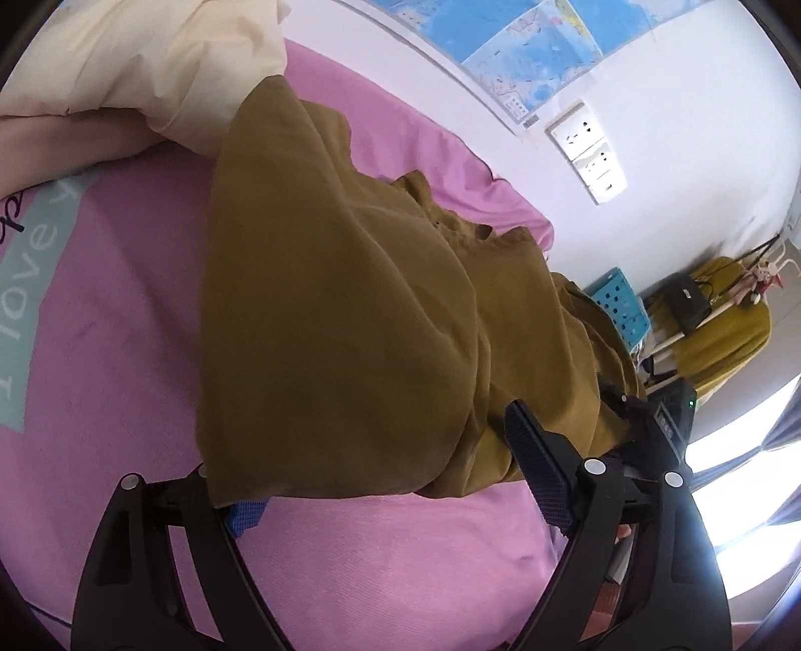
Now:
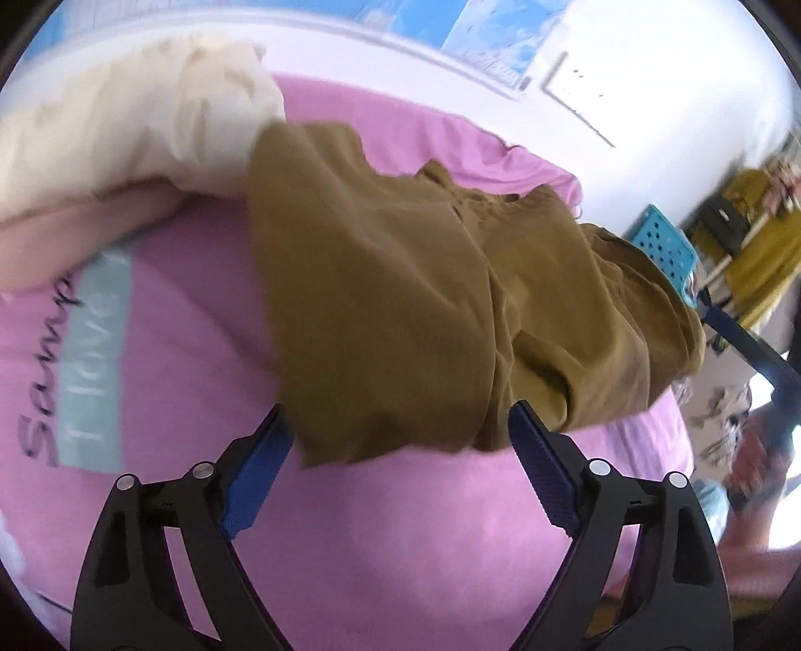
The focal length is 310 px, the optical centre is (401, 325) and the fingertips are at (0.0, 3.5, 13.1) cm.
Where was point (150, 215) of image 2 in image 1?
[115, 150]
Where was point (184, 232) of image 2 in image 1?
[143, 178]
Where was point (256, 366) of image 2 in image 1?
[174, 347]
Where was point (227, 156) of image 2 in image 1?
[209, 107]
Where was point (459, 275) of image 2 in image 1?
[442, 295]
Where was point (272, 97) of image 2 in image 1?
[275, 60]
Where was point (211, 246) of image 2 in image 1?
[165, 201]
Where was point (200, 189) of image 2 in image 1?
[172, 135]
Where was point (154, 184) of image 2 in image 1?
[127, 118]
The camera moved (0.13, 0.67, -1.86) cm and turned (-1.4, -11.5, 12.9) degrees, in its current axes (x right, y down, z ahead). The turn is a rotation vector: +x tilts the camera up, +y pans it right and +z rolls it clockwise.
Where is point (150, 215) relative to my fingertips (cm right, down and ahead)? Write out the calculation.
Same point in image 1: (115, 150)
Lens distortion: too large to triangulate
Depth by eye ≈ 15.5 cm
Right of the camera ≈ -17.9 cm
Down from the camera ≈ -7.9 cm
Offset = (right, down, depth) - fingertips = (-17.9, -7.9, 15.5) - (0.0, 3.5, 13.1) = (-17.9, -11.4, 2.4) cm
Would closing now pinch that exact spot? no
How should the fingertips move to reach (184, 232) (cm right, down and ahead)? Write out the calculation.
Same point in image 1: (143, 178)
Lens distortion: too large to triangulate
Depth by eye ≈ 19.1 cm
Right of the camera ≈ -17.1 cm
Down from the camera ≈ -7.3 cm
Offset = (right, down, depth) - fingertips = (-17.1, -7.3, 19.1) - (0.0, 3.5, 13.1) = (-17.1, -10.8, 6.0) cm
Would closing now pinch that exact spot? no
